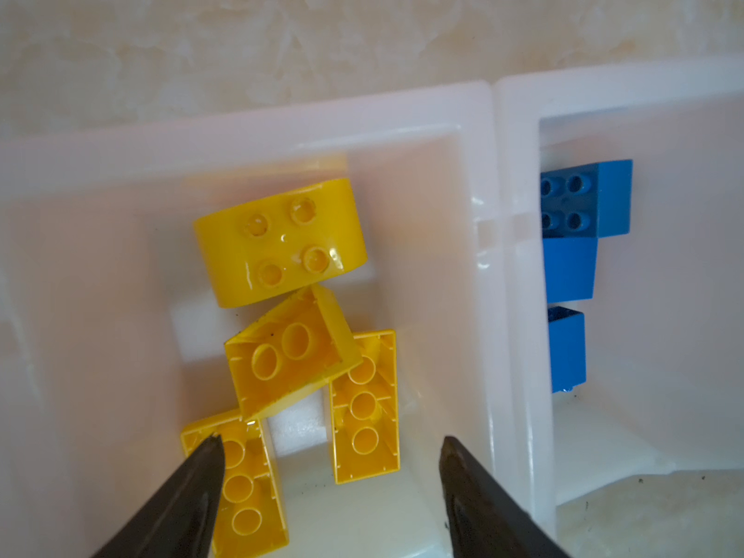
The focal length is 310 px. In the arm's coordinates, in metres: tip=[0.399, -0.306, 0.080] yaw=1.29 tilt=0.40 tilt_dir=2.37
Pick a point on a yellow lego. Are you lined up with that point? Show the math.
Yellow lego: at (287, 241)
Where the gripper would land: (314, 401)
Gap right in the picture ≈ -0.010 m
Gap up in the picture ≈ 0.060 m
Picture right, in the arm's axes = (cos(yaw), sin(yaw)) = (cos(1.29), sin(1.29)) = (0.277, 0.961)
Picture up, in the arm's axes = (-sin(yaw), cos(yaw)) = (-0.961, 0.277)
Move = gap right × picture right + gap up × picture up = -0.010 × (0.277, 0.961) + 0.060 × (-0.961, 0.277) = (-0.060, 0.007) m
Target = tip + move = (0.399, -0.306) + (-0.060, 0.007) = (0.339, -0.299) m
Distance to move = √((-0.060)² + 0.007²) = 0.060 m
Lined up (within 0.02 m)? 0.060 ≥ 0.02, so no
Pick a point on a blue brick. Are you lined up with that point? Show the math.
Blue brick: at (568, 254)
Where the gripper would land: (314, 401)
Gap right in the picture ≈ 0.136 m
Gap up in the picture ≈ 0.052 m
Picture right, in the arm's axes = (cos(yaw), sin(yaw)) = (cos(1.29), sin(1.29)) = (0.277, 0.961)
Picture up, in the arm's axes = (-sin(yaw), cos(yaw)) = (-0.961, 0.277)
Move = gap right × picture right + gap up × picture up = 0.136 × (0.277, 0.961) + 0.052 × (-0.961, 0.277) = (-0.012, 0.145) m
Target = tip + move = (0.399, -0.306) + (-0.012, 0.145) = (0.387, -0.161) m
Distance to move = √((-0.012)² + 0.145²) = 0.145 m
Lined up (within 0.02 m)? 0.145 ≥ 0.02, so no
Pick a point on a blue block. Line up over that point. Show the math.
Blue block: at (584, 194)
Where the gripper would land: (314, 401)
Gap right in the picture ≈ 0.129 m
Gap up in the picture ≈ 0.078 m
Picture right, in the arm's axes = (cos(yaw), sin(yaw)) = (cos(1.29), sin(1.29)) = (0.277, 0.961)
Picture up, in the arm's axes = (-sin(yaw), cos(yaw)) = (-0.961, 0.277)
Move = gap right × picture right + gap up × picture up = 0.129 × (0.277, 0.961) + 0.078 × (-0.961, 0.277) = (-0.039, 0.146) m
Target = tip + move = (0.399, -0.306) + (-0.039, 0.146) = (0.360, -0.160) m
Distance to move = √((-0.039)² + 0.146²) = 0.151 m
Lined up before the move (within 0.02 m)? 0.151 ≥ 0.02, so no
